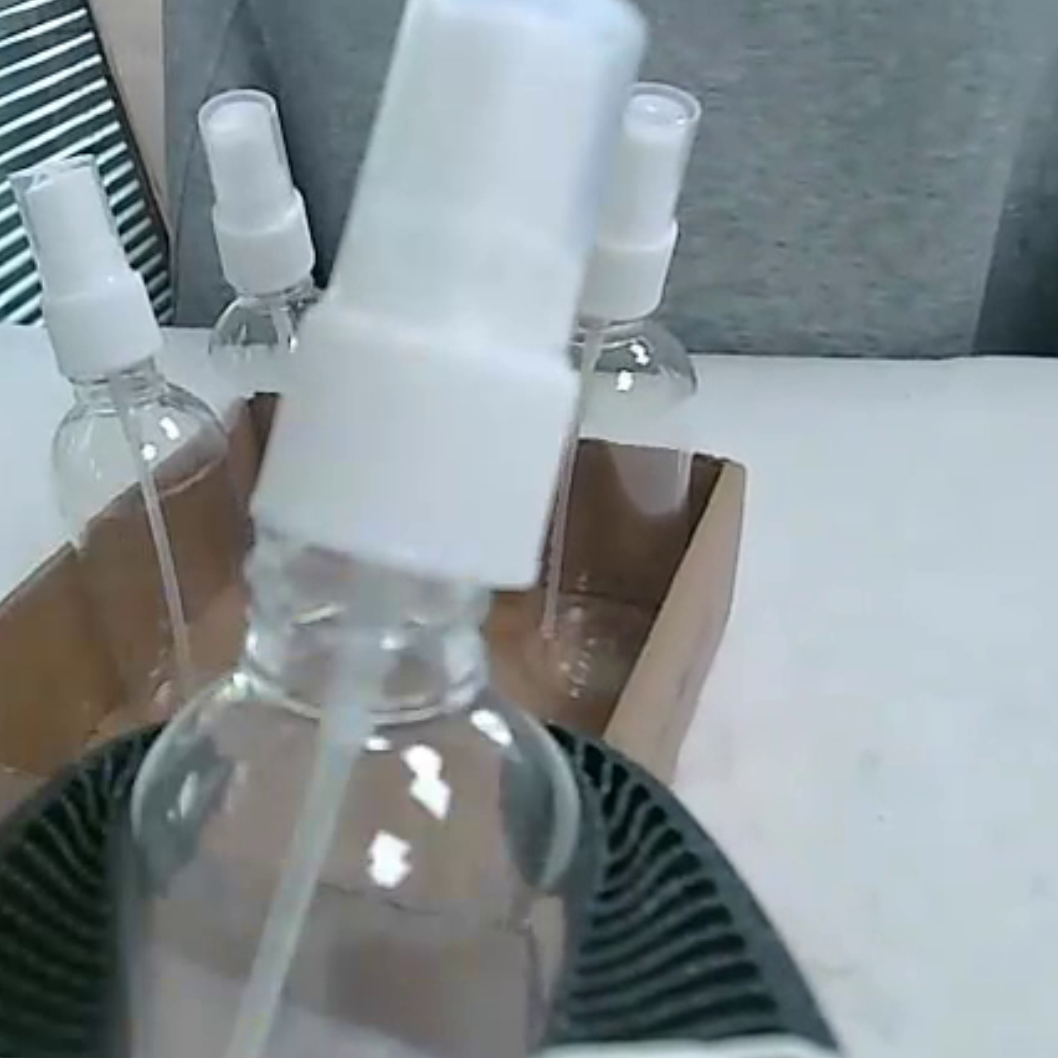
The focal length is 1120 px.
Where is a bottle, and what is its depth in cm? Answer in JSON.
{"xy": [157, 418], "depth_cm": 24.9}
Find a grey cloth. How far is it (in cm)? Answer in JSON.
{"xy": [920, 182], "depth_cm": 39.4}
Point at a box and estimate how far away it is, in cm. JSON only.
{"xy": [21, 694], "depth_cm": 27.7}
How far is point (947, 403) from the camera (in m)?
0.41
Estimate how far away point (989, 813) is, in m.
0.26
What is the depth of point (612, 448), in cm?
27.2
